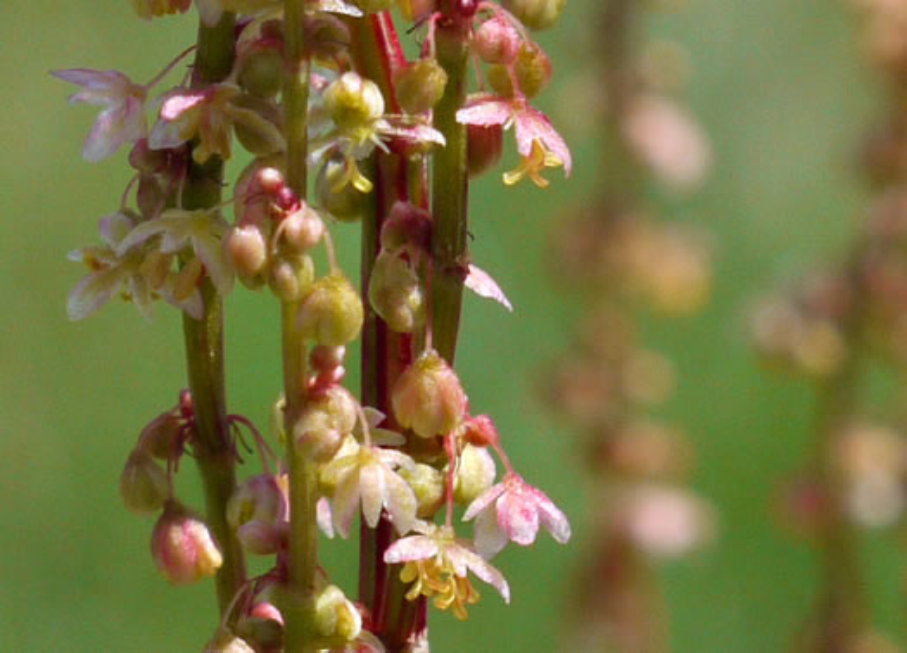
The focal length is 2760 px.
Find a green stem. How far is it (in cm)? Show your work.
Pixel: (209, 341)
Opposite edges: (204, 30), (220, 610)
Size in pixels = √((220 − 204)² + (610 − 30)²) = 580 px
Physical size ≈ 1.6 cm
Distance from the camera = focal length × physical size ÷ size in pixels = 2760 × 1.6 ÷ 580 = 7.6 cm
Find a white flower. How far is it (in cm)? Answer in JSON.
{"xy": [189, 235], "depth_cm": 7.0}
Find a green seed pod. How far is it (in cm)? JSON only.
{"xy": [332, 311], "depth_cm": 6.9}
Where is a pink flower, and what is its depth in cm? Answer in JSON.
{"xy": [443, 569], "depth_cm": 7.2}
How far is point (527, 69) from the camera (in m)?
0.072
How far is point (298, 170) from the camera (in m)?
0.069
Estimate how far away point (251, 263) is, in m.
0.068
